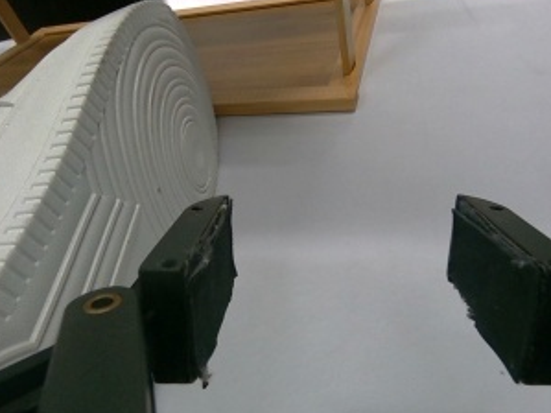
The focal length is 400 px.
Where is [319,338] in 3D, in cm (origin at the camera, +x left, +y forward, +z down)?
(-1.9, 16.6, 5.5)

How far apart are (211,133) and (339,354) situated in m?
0.157

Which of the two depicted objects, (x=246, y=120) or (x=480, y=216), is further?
(x=246, y=120)

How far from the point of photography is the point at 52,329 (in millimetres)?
118

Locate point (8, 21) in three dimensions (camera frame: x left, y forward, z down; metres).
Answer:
(0.338, 0.530, -0.236)

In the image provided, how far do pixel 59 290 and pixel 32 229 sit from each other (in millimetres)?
19

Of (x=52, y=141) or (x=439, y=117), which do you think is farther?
(x=439, y=117)

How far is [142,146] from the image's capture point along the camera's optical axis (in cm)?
16.9

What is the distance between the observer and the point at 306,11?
40.7 cm

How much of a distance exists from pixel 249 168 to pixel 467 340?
0.158 meters

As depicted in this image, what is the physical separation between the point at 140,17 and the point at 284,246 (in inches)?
4.92

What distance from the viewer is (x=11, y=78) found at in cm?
45.8

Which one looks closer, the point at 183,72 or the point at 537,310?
the point at 537,310

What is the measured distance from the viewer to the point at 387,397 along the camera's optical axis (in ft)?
0.470

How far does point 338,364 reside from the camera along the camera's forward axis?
15.6 cm

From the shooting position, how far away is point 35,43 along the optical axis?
0.533m

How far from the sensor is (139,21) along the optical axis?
180 millimetres

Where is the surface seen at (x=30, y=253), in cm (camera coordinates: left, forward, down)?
(6.7, 11.5, 1.3)

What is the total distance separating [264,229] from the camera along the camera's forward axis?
21.6 centimetres

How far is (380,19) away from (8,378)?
390 millimetres

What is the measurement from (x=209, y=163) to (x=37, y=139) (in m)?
0.113

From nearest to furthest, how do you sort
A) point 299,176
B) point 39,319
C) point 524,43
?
1. point 39,319
2. point 299,176
3. point 524,43

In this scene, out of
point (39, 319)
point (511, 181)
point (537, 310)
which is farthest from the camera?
point (511, 181)
